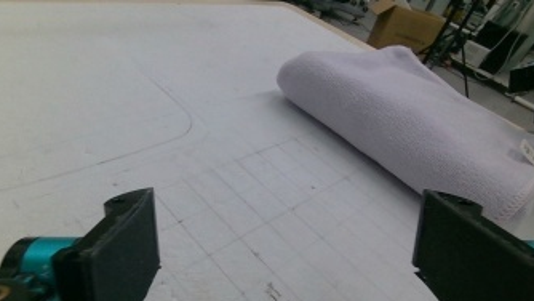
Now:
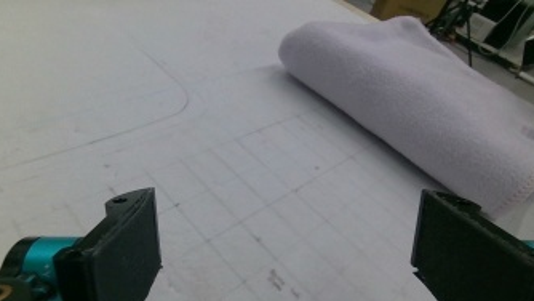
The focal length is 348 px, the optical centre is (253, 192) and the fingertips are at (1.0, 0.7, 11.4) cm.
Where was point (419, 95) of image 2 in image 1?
[409, 119]
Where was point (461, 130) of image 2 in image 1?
[449, 152]
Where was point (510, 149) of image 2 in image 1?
[496, 170]
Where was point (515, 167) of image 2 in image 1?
[500, 187]
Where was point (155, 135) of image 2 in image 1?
[161, 156]
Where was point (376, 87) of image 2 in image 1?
[368, 112]
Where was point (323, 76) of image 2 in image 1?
[319, 101]
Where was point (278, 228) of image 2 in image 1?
[276, 243]
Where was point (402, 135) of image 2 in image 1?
[394, 157]
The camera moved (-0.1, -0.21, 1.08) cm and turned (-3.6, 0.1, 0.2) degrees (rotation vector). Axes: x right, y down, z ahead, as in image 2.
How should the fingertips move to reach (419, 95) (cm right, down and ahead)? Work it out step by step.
Match in image 1: (409, 119)
Lens distortion: small
Without the rotation = (409, 119) rotated by (3.6, -0.1, -0.2) degrees = (410, 95)
Disparity in x = 410 - 419 = -9 px, too small to triangulate
Depth by eye: about 21.9 cm
Right of the camera: about 10.6 cm
Down from the camera: about -6.1 cm
From the fingertips = (right, down, depth) - fingertips = (10.6, -6.1, 21.9) - (1.0, 0.7, 11.4) = (9.6, -6.8, 10.5) cm
Between the fingers? no
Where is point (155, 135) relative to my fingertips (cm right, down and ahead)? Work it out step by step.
Match in image 1: (161, 156)
Lens distortion: small
Without the rotation = (161, 156) rotated by (3.6, -0.1, -0.2) degrees = (159, 134)
Disparity in x = 159 - 155 = 4 px, too small to triangulate
Depth by eye: about 19.1 cm
Right of the camera = (x - centre x) * depth / focal length = (155 - 253) * 19.1 / 348 = -5.4 cm
Down from the camera = (y - centre y) * depth / focal length = (135 - 192) * 19.1 / 348 = -3.1 cm
From the fingertips = (right, down, depth) - fingertips = (-5.4, -3.1, 19.1) - (1.0, 0.7, 11.4) = (-6.4, -3.8, 7.7) cm
Between the fingers? no
